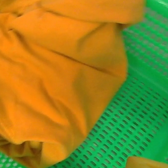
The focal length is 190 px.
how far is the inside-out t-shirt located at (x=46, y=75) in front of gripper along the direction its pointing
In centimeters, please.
14.1 centimeters
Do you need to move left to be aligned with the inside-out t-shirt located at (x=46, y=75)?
yep
